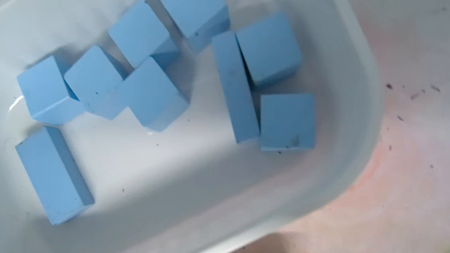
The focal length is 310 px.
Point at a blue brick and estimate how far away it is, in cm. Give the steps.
Pixel: (270, 48)
Endpoints: (244, 60), (296, 40)
Span in the image = sqrt((296 - 244)^2 + (60 - 40)^2) = 56 px
Real span ≈ 3.1 cm
Distance = focal length * real span / span in the image = 310 * 3.1 / 56 = 17.2 cm
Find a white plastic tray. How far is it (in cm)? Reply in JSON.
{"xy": [190, 193], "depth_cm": 21.5}
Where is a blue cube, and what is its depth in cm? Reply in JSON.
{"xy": [192, 2], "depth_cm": 18.9}
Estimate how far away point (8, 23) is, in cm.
18.4
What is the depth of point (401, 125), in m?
0.198
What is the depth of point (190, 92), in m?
0.217
